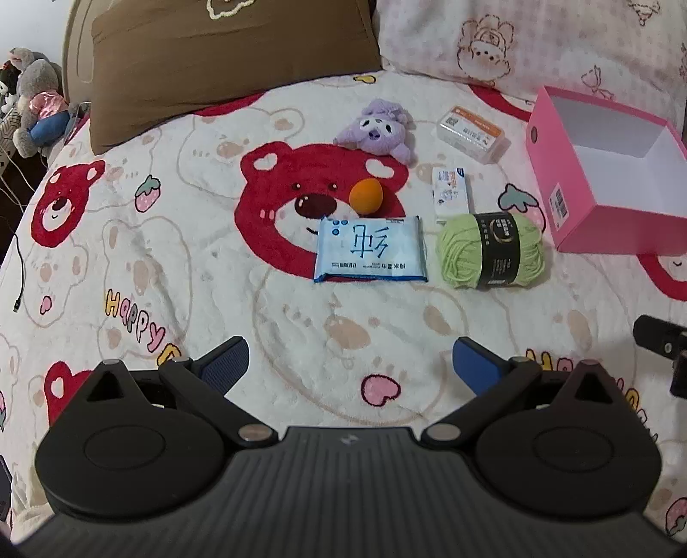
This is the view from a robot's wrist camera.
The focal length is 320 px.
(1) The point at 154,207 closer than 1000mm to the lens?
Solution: Yes.
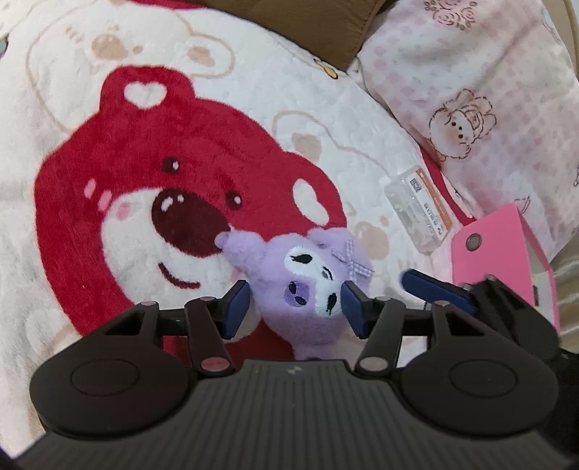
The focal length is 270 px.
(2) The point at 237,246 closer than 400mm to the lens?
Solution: Yes.
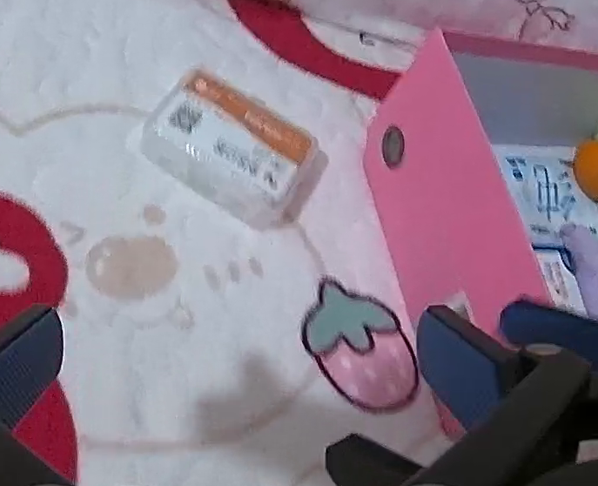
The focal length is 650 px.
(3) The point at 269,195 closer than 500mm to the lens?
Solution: Yes.
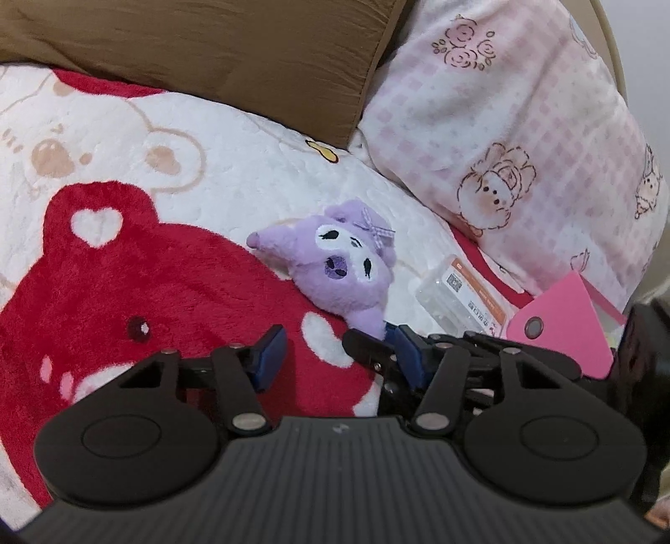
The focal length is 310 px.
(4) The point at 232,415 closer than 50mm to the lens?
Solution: No.
